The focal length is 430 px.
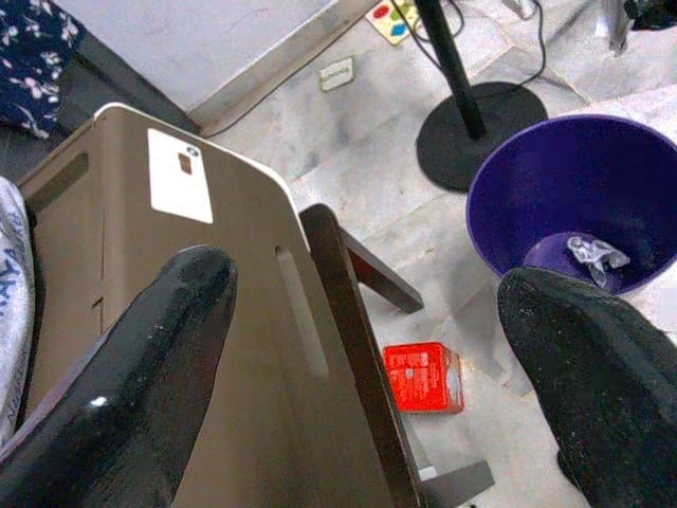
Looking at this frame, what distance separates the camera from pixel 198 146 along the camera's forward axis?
15.79 inches

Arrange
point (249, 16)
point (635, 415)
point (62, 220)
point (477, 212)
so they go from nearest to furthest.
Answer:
point (635, 415) < point (62, 220) < point (477, 212) < point (249, 16)

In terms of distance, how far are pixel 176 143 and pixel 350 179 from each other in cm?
71.7

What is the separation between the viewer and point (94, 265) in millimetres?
285

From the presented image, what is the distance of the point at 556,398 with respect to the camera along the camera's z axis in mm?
81

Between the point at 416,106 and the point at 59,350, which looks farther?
the point at 416,106

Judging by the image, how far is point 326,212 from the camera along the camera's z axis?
1.893 feet

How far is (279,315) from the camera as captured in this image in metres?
0.339

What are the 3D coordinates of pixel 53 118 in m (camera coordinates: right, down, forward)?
(-0.550, -0.262, 0.812)

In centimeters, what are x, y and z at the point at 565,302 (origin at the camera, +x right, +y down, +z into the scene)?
(4.0, 0.8, 7.7)

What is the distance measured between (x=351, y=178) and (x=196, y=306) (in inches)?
40.02

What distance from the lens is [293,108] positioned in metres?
1.256

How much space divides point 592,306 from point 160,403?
0.072m

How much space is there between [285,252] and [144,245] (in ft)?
0.448

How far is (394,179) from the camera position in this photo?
1.014 metres

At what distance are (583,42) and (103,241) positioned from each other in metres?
1.042

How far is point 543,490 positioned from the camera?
68.6cm

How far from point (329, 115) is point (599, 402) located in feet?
3.888

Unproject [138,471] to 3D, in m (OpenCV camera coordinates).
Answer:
(-0.029, 0.031, 0.061)

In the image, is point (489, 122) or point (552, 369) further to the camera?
point (489, 122)

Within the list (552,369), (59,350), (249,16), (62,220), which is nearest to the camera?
(552,369)

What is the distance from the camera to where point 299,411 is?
11.51 inches

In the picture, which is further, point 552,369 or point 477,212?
point 477,212
